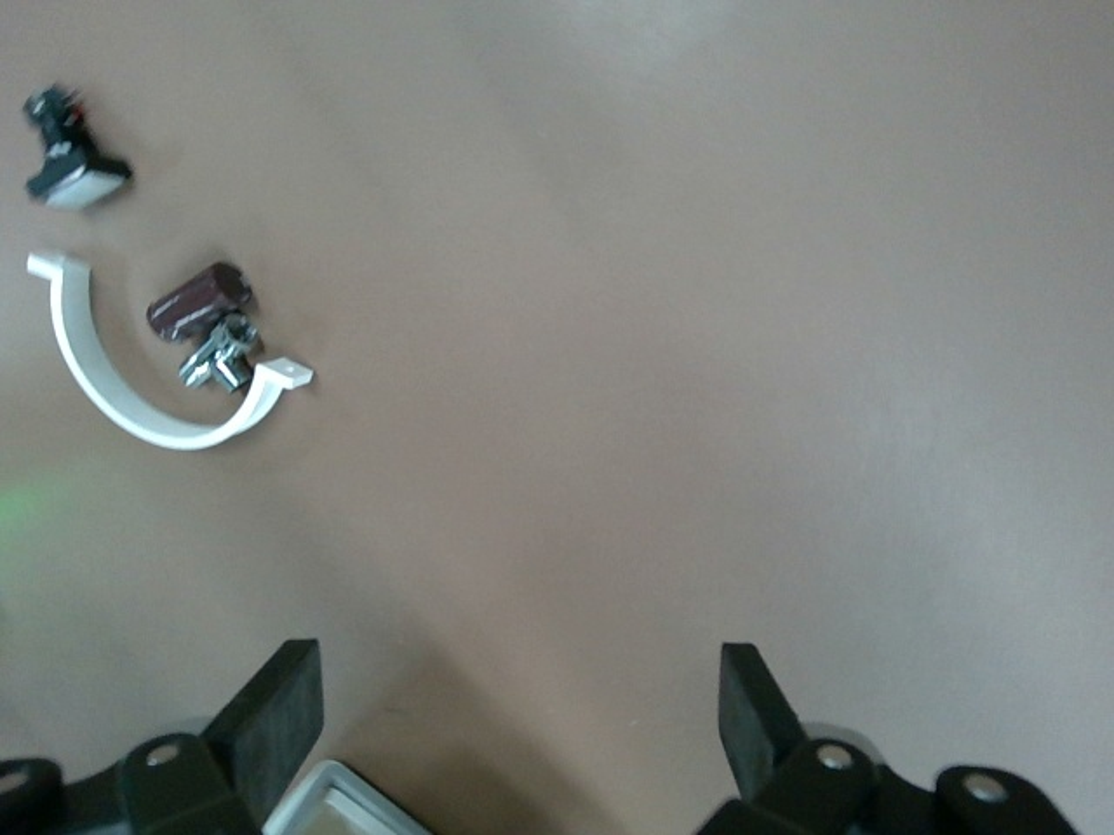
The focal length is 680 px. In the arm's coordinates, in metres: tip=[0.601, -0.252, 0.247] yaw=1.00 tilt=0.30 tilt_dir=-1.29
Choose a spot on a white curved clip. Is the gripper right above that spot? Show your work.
White curved clip: pixel (94, 373)
Going straight down, the gripper lands at: (628, 401)
Error right in the image ≈ -0.366 m
Error up in the image ≈ 0.009 m
Image right, in the arm's axes = (cos(yaw), sin(yaw)) = (cos(1.00), sin(1.00)) = (0.540, 0.841)
Image up, in the arm's axes = (-sin(yaw), cos(yaw)) = (-0.841, 0.540)
Move = error right × image right + error up × image up = -0.366 × (0.540, 0.841) + 0.009 × (-0.841, 0.540) = (-0.205, -0.303) m
Target = tip + move = (0.601, -0.252) + (-0.205, -0.303) = (0.396, -0.555) m
Distance to move = √((-0.205)² + (-0.303)²) = 0.366 m
Lined up (within 0.02 m)? 0.366 ≥ 0.02, so no
